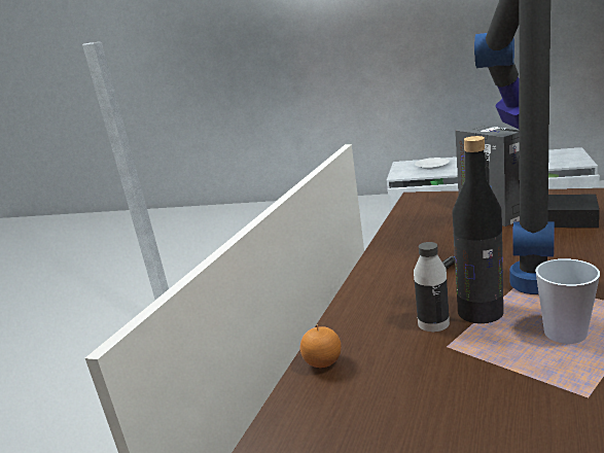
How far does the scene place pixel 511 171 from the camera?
1.203 m

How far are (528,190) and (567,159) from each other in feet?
5.301

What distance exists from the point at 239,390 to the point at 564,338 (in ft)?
1.857

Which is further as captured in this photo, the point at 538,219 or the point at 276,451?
the point at 538,219

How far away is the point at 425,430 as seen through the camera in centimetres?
68.5

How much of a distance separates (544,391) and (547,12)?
0.559m

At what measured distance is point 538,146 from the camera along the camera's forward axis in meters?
0.876

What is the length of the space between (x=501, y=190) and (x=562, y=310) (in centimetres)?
48.9

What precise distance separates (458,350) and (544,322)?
138 mm

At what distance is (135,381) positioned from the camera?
757mm

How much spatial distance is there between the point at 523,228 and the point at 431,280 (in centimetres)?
21.0

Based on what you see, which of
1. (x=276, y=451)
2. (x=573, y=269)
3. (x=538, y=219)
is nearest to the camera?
(x=276, y=451)

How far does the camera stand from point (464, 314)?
0.901 meters

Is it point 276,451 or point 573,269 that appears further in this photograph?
point 573,269

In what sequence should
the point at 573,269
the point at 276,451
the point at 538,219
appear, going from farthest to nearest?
the point at 538,219 → the point at 573,269 → the point at 276,451

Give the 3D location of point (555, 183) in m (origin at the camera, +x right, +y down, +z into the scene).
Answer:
(1.012, -0.170, 2.144)

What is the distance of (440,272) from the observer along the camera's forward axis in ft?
2.810

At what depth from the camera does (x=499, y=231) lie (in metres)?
0.841

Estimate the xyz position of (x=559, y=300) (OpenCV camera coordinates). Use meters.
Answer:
(0.371, 0.106, 0.772)

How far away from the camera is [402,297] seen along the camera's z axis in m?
1.012

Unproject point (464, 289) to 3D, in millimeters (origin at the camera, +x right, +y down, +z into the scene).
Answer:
(266, 104, 882)

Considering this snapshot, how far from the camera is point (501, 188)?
1.214 meters
